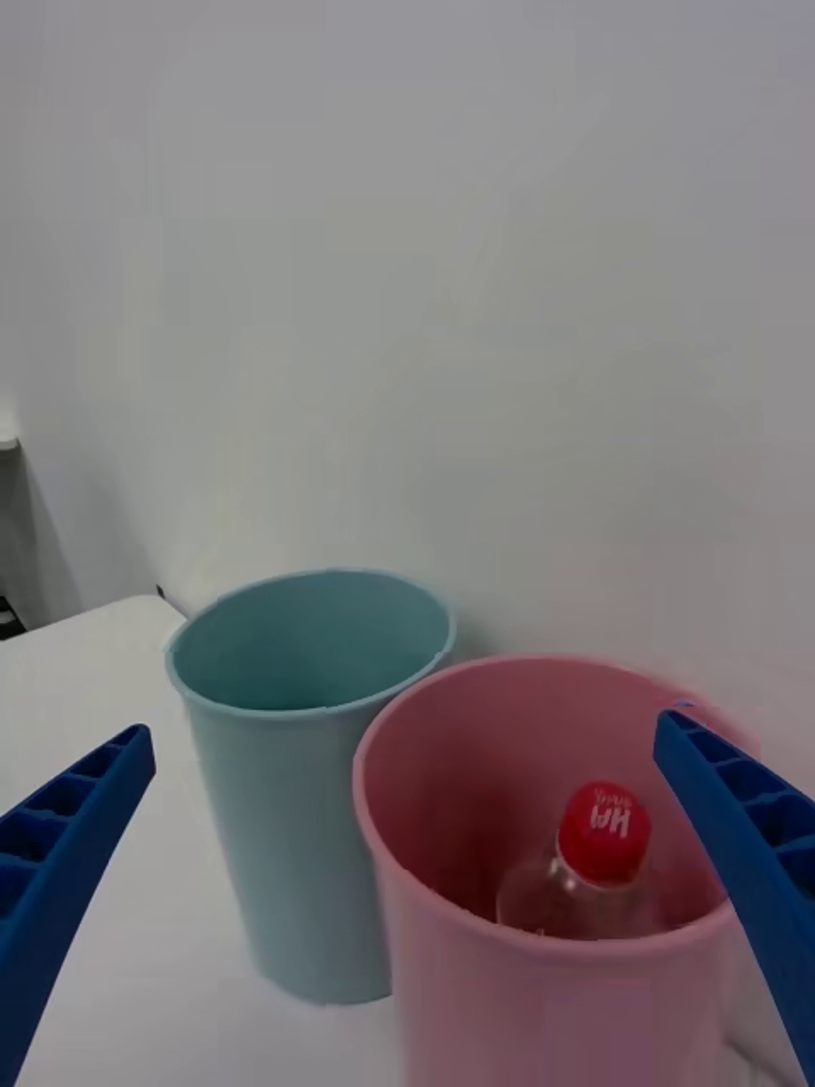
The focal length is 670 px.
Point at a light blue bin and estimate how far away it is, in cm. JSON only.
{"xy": [323, 663], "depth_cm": 46.6}
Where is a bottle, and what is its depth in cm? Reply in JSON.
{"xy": [595, 873], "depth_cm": 22.4}
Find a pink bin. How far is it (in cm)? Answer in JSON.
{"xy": [449, 787], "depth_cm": 35.0}
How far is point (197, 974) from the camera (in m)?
0.427
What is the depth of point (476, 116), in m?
0.321
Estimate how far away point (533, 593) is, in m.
0.387
